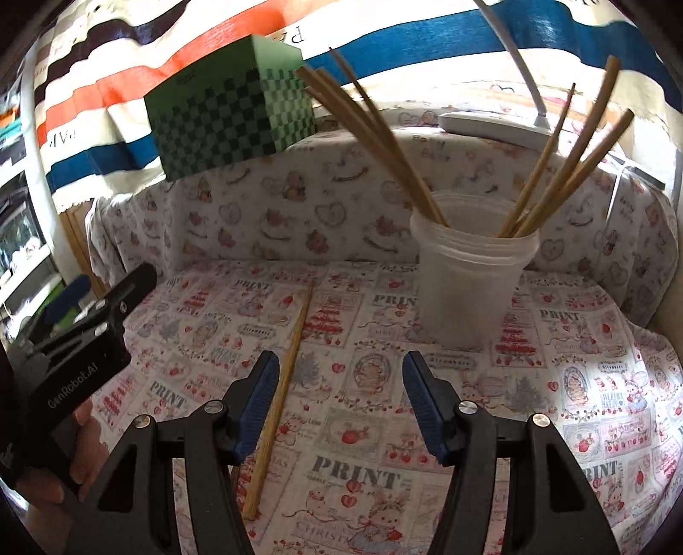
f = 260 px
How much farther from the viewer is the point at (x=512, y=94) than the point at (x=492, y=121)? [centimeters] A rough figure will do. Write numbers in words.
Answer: five centimetres
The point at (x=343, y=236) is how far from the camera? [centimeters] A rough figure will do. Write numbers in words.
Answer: thirty centimetres
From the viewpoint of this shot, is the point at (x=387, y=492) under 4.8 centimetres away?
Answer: no
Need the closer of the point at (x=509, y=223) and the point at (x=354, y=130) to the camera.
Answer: the point at (x=354, y=130)
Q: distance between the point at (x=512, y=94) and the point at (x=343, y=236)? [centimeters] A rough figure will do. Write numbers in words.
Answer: thirty-two centimetres
